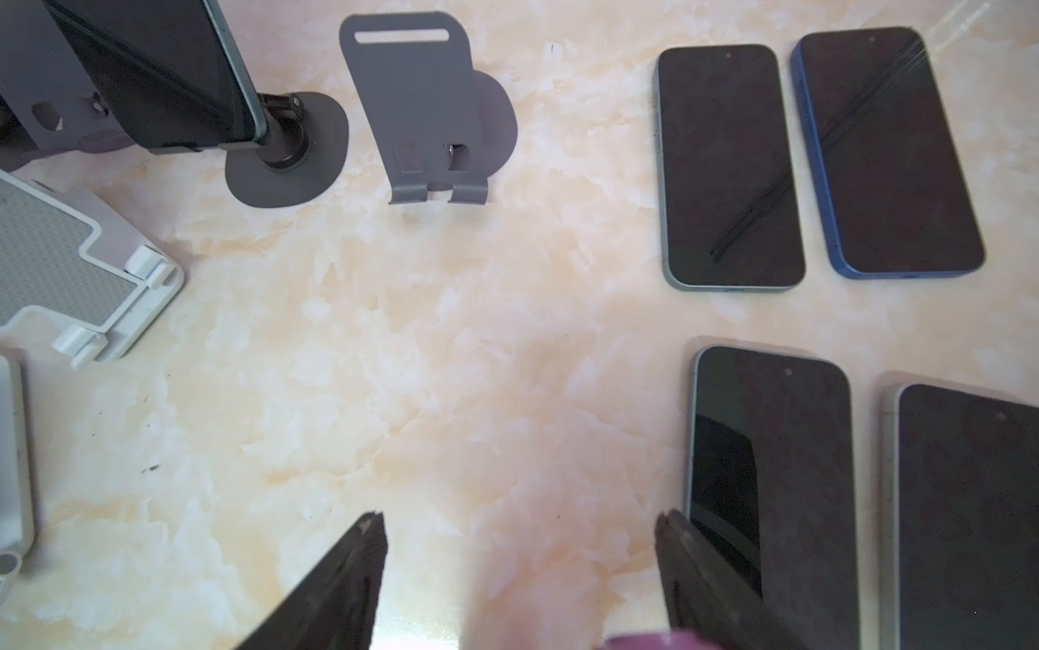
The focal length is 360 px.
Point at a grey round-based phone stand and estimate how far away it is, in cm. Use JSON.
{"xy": [279, 174], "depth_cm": 23.3}
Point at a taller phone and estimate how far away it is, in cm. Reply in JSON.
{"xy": [770, 470], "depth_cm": 16.7}
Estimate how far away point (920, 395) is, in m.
0.170
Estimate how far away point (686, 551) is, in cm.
7.7
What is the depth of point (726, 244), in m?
0.195
